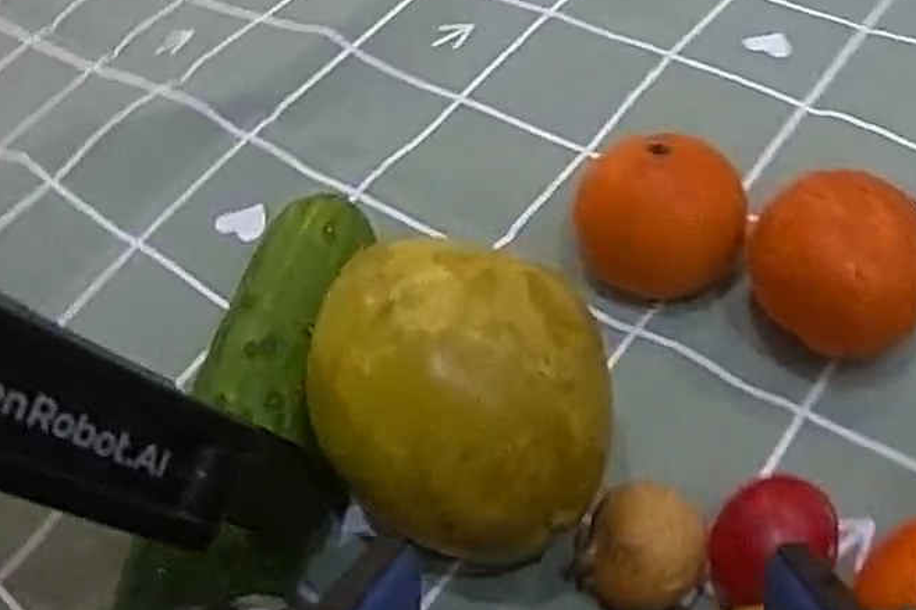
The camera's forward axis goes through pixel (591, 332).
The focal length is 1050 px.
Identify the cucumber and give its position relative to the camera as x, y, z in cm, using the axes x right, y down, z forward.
(-7.2, 1.0, 21.7)
